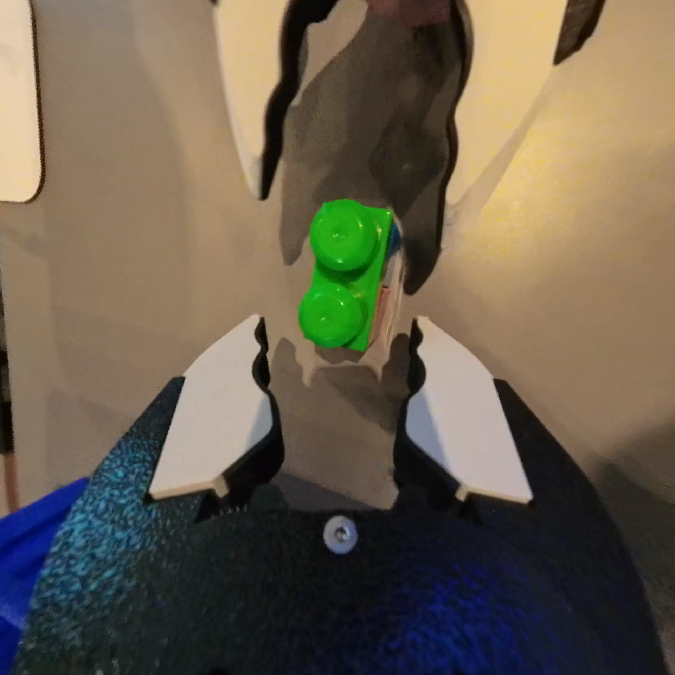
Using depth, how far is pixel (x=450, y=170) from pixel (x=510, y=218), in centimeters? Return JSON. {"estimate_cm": 8.1}
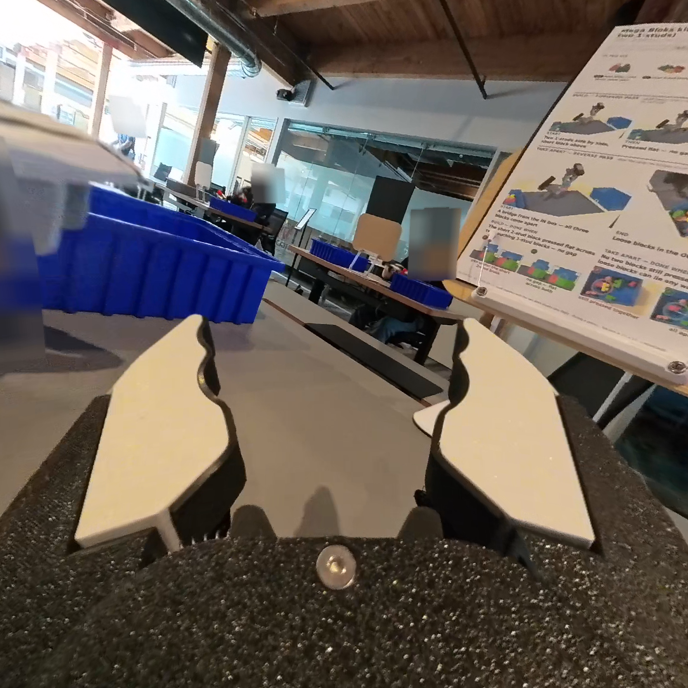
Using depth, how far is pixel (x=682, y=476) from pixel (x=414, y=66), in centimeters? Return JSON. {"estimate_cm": 511.5}
